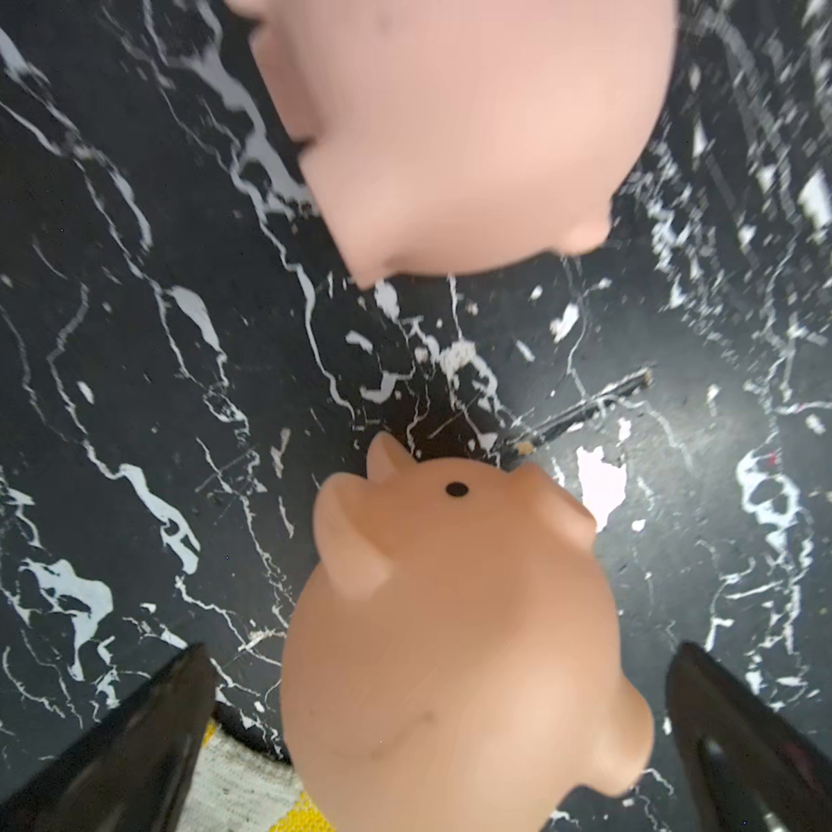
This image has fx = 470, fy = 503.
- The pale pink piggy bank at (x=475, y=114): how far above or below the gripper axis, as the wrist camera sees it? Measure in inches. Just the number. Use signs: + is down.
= -3.7
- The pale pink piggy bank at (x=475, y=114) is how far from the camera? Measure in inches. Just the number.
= 3.6
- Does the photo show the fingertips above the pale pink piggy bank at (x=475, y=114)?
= no
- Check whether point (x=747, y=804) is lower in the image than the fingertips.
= yes
